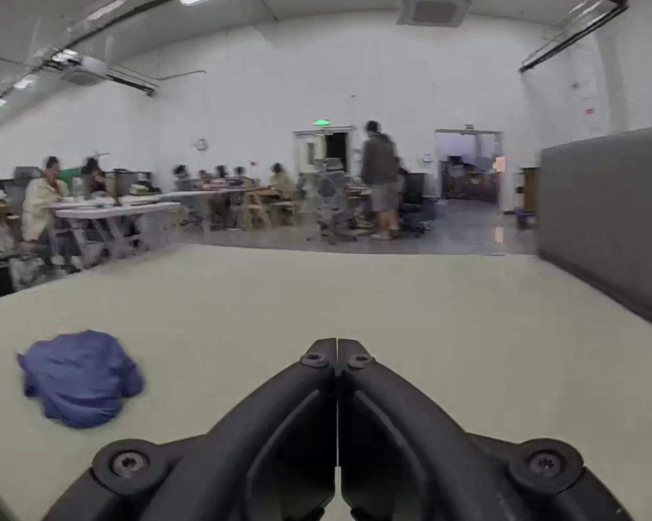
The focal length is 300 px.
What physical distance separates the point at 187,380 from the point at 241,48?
8494mm

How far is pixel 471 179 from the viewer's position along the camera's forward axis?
6432 millimetres

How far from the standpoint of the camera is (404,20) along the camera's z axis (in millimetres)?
3250

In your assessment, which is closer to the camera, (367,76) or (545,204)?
(545,204)

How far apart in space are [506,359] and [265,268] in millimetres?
954

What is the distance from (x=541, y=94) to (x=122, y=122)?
12.251 m

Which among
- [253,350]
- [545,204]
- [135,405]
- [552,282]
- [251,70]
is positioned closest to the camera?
[135,405]

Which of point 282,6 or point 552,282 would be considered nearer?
point 552,282

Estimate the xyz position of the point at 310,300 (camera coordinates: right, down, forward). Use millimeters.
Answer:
(-48, 120, 900)

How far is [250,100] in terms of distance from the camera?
674.9 cm

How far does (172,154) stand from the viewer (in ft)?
24.521

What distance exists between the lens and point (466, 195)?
21.518 feet

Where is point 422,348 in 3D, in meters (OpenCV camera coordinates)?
(0.201, 0.192, 0.607)

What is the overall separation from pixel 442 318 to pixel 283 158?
22.748ft

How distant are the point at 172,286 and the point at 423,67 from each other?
23.907 feet

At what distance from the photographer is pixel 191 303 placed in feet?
2.784

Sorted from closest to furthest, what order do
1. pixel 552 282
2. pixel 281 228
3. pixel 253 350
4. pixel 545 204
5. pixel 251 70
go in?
pixel 253 350 < pixel 552 282 < pixel 545 204 < pixel 281 228 < pixel 251 70

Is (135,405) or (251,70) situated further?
(251,70)

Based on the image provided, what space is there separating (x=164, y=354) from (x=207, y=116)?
8.114 m

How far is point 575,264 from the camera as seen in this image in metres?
0.874

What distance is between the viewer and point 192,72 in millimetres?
6763

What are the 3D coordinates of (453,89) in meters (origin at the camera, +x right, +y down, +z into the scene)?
(3.053, -3.965, 5.858)

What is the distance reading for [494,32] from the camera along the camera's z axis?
16.959 ft
